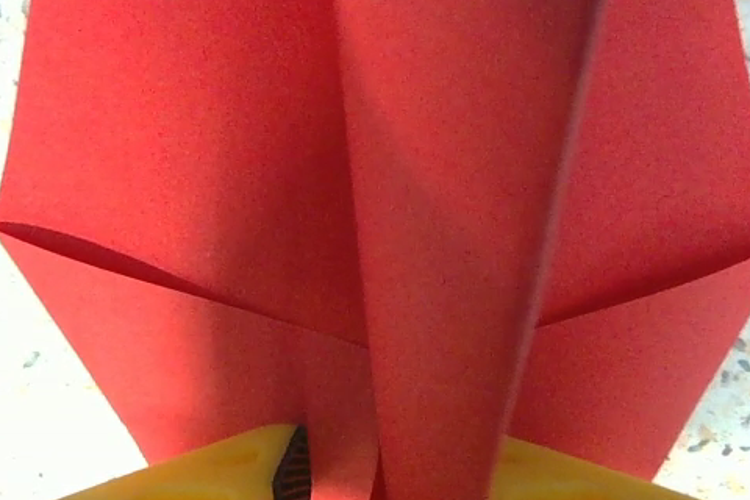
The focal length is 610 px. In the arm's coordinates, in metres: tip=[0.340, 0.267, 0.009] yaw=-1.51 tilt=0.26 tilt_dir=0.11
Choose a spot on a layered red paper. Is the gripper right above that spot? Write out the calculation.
Layered red paper: at (317, 75)
Where the gripper would land: (369, 453)
Offset right in the image ≈ -0.007 m
Offset up in the image ≈ 0.056 m
Image right, in the arm's axes = (cos(yaw), sin(yaw)) = (cos(-1.51), sin(-1.51)) = (0.061, -0.998)
Image up, in the arm's axes = (-sin(yaw), cos(yaw)) = (0.998, 0.061)
Move = offset right × image right + offset up × image up = -0.007 × (0.061, -0.998) + 0.056 × (0.998, 0.061) = (0.055, 0.010) m
Goal = tip + move = (0.340, 0.267) + (0.055, 0.010) = (0.395, 0.277) m
Length of the move = √(0.055² + 0.010²) = 0.056 m
Lined up (within 0.02 m)? 0.056 ≥ 0.02, so no
